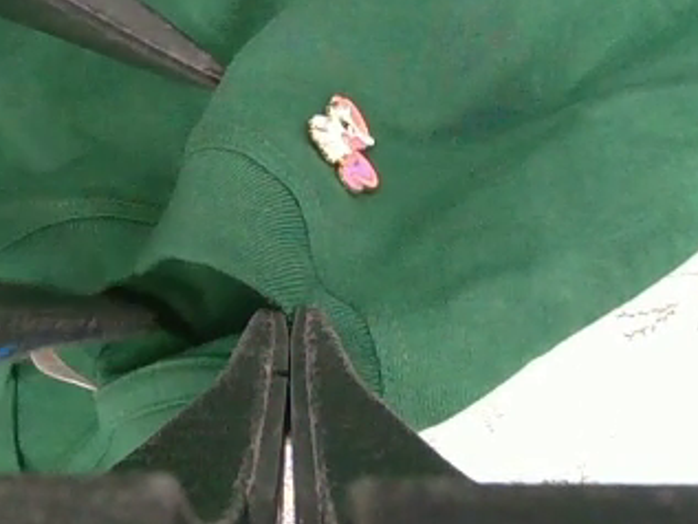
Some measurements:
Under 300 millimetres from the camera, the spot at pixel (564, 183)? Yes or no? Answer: yes
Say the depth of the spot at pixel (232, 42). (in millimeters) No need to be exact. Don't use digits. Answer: two hundred twenty-eight millimetres
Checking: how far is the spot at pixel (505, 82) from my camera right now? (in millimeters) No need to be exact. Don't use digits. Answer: two hundred twenty-eight millimetres
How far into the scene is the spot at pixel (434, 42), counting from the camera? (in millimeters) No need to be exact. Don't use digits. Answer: two hundred twenty-six millimetres
